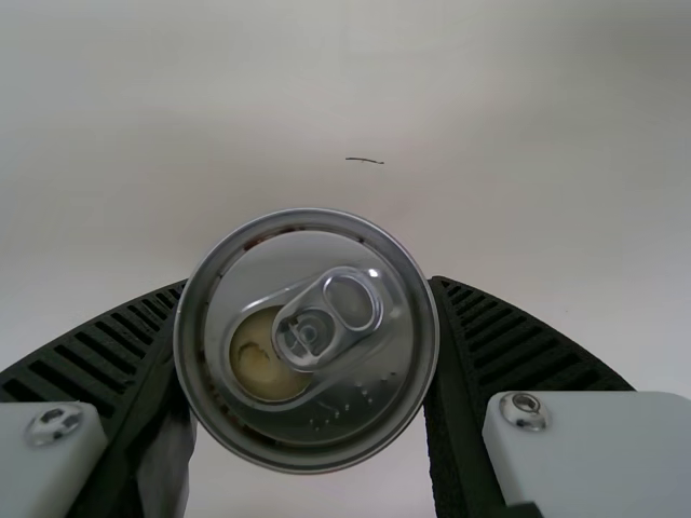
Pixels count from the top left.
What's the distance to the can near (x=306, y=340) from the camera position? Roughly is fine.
10 cm.
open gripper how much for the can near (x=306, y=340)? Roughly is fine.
6 cm.
